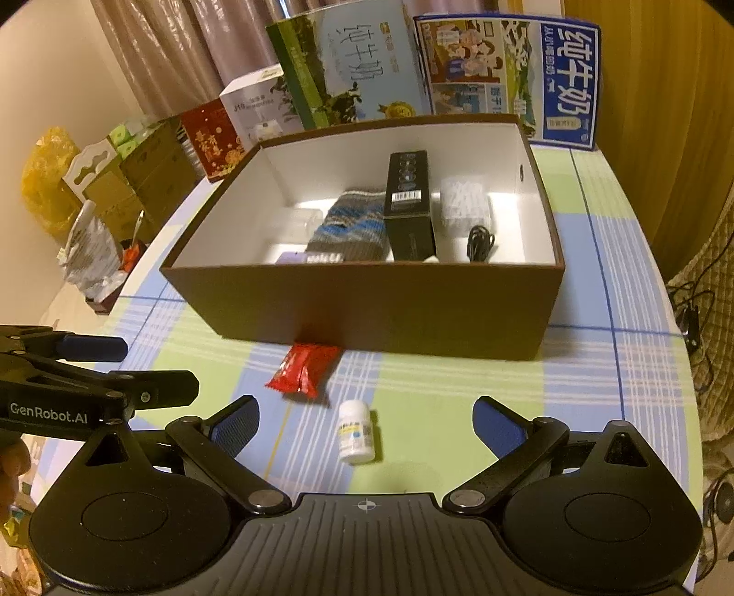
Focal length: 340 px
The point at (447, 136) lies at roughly 36 cm from the camera.
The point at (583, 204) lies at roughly 37 cm from the camera.
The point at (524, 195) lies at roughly 34 cm from the camera.
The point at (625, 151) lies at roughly 49 cm from the camera.
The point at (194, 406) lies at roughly 33 cm from the camera.
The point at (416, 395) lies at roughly 29 cm from the camera.
